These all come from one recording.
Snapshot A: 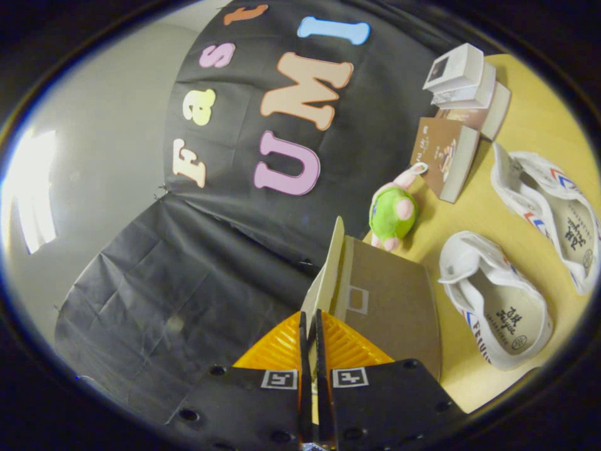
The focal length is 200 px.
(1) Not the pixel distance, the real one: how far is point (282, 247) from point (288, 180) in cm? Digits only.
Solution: 47.7
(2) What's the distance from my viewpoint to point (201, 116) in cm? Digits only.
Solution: 94.4
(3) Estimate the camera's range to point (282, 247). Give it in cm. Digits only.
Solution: 124.5
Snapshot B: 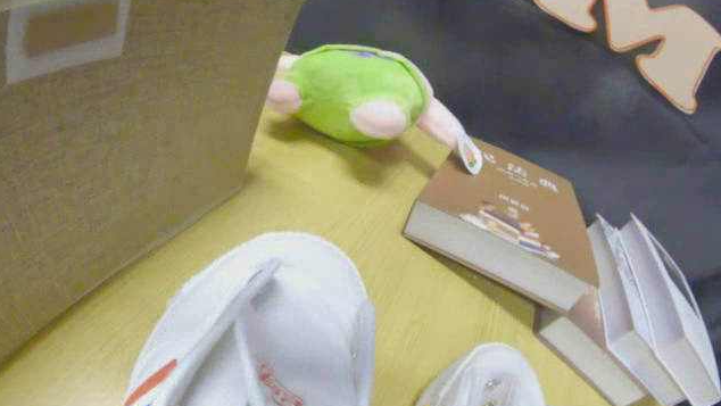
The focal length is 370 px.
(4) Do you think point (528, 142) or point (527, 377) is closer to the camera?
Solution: point (527, 377)
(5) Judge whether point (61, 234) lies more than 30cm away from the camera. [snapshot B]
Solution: No
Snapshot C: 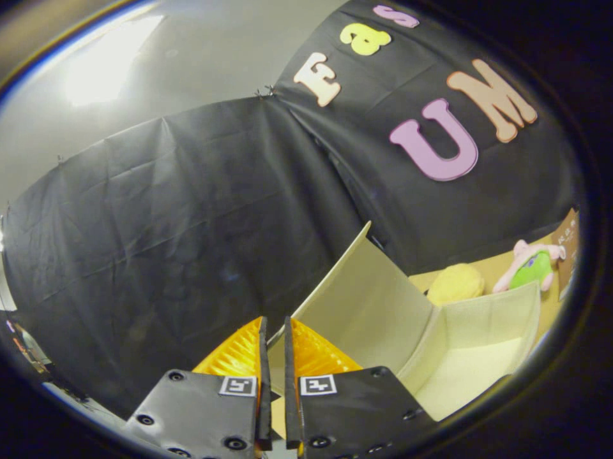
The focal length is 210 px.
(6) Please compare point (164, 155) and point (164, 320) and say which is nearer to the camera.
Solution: point (164, 320)
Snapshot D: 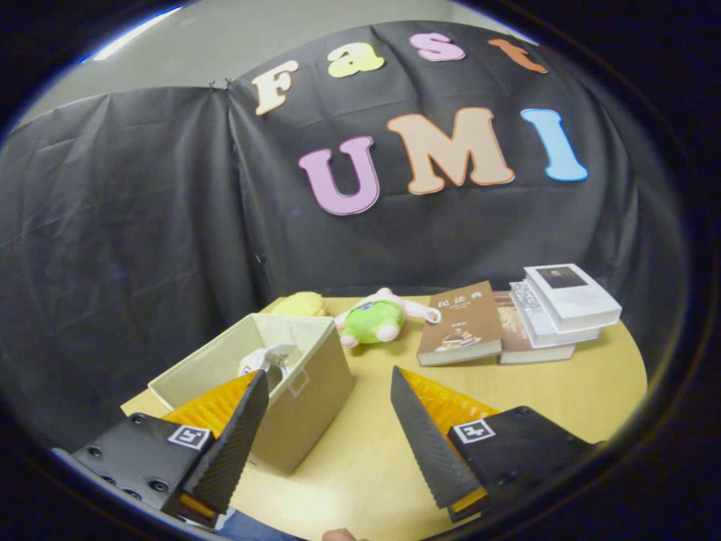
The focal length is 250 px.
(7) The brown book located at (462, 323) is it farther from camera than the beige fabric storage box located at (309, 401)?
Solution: Yes
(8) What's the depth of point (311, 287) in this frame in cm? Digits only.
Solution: 115.2
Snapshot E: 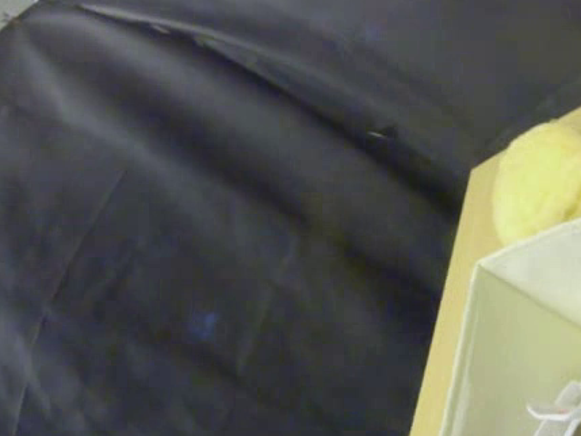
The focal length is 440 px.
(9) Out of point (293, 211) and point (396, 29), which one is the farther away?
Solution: point (293, 211)
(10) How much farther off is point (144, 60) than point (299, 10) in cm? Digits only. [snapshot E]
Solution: 18.8
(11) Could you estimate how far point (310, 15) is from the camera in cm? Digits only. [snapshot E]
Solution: 87.9
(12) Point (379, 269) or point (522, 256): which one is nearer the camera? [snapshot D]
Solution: point (522, 256)
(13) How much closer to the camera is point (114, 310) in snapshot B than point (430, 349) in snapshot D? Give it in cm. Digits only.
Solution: 28.9
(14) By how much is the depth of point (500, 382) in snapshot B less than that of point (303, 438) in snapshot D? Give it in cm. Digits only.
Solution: 10.7
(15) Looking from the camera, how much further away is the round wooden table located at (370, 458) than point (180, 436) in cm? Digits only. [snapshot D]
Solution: 20.9
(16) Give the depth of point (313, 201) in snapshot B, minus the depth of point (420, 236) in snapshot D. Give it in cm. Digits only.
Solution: -59.0
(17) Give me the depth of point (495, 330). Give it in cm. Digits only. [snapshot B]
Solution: 27.7
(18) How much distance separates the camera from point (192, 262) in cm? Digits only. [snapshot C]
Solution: 66.4
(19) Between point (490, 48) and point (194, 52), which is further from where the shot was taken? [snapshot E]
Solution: point (194, 52)
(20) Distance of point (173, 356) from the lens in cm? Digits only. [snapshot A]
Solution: 62.0
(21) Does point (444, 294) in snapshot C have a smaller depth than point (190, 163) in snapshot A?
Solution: Yes
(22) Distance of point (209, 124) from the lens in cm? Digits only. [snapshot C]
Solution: 94.9
